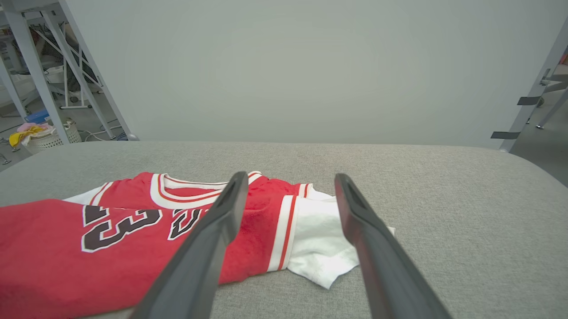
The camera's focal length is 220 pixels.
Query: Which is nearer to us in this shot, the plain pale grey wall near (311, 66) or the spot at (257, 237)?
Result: the spot at (257, 237)
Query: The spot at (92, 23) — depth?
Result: 58.2 centimeters
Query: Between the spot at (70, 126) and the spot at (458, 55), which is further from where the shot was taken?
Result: the spot at (70, 126)
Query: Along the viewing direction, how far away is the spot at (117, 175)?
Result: 36.1 centimeters
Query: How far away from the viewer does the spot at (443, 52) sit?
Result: 46.9 centimeters
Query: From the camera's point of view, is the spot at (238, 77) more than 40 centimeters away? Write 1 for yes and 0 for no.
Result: 1
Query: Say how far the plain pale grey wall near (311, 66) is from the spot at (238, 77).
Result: 19.8 centimeters
